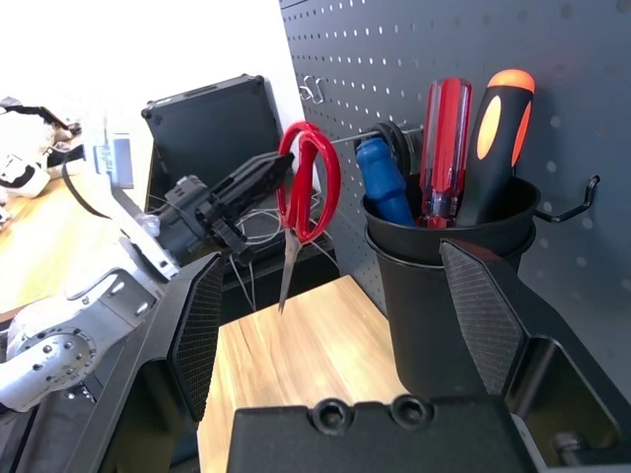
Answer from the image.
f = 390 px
Comparing point [250, 188] and point [108, 76], the smaller distance from the camera belongs to point [250, 188].
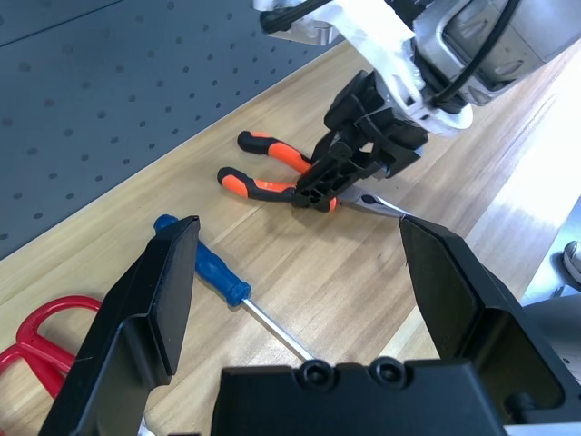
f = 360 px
Comparing point [280, 347] and point [452, 124], the smaller distance from the camera belongs to point [452, 124].
